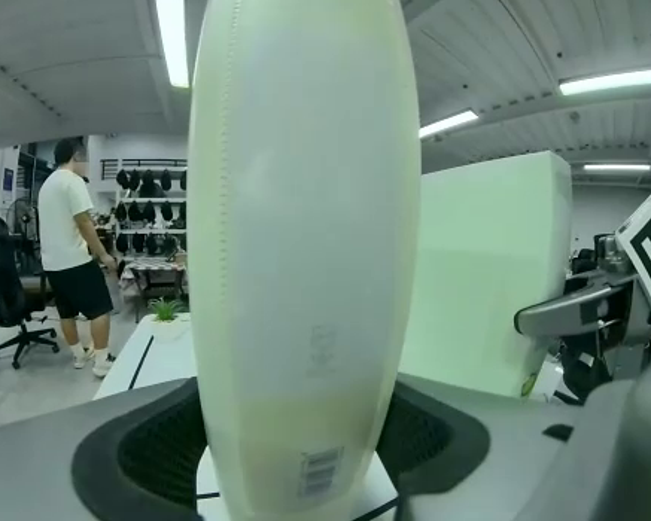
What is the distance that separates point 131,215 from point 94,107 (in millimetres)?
1853

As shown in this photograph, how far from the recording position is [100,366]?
1.00 meters

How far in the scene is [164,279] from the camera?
2.27 meters

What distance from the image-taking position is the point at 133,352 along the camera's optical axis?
288mm

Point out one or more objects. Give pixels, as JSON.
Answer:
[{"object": "held pack", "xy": [306, 265]}]

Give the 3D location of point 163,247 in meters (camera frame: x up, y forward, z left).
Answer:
(0.185, 2.448, 2.094)

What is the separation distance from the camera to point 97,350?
1.06m

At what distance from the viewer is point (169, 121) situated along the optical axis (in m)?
2.52

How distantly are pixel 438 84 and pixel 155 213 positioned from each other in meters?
3.84

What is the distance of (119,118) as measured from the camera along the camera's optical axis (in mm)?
2221

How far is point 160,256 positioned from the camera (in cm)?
243.6

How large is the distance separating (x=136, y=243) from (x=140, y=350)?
2882 millimetres

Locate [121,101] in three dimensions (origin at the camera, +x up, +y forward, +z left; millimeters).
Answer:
(2264, 1922, 2647)

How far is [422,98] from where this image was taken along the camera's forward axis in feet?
8.53

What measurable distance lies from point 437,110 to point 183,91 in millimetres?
3448
